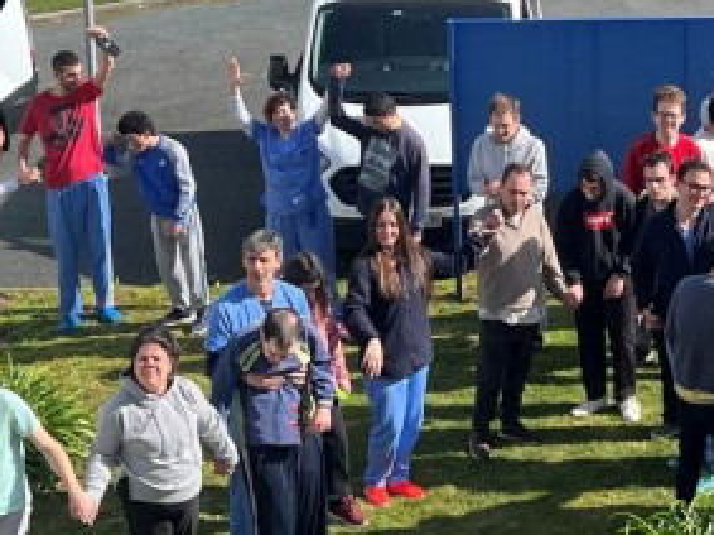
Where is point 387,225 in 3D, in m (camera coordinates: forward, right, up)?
(10.29, 0.14, 0.20)

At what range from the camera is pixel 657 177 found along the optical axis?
36.9ft

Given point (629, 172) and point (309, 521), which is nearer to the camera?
point (309, 521)

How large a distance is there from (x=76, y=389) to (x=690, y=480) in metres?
4.24

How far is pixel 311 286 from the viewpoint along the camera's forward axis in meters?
9.94

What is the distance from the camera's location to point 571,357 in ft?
42.8

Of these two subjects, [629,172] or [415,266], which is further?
[629,172]

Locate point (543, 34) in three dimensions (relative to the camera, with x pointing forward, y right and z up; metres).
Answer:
(13.98, 1.20, 1.51)

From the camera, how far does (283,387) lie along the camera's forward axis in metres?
9.39

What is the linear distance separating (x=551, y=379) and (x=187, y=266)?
253 cm

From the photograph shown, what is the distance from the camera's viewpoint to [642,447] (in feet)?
37.8

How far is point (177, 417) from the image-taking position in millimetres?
8974

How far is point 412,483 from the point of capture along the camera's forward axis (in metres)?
11.1

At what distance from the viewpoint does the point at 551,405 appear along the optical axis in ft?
40.2

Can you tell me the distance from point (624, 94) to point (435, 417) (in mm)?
3098

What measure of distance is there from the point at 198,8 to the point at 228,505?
1506cm

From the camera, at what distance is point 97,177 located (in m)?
13.8

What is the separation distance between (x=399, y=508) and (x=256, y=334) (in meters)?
1.84

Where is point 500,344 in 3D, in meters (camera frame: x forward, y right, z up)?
(11.27, 0.74, -0.40)

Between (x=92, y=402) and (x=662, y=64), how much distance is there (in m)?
4.32
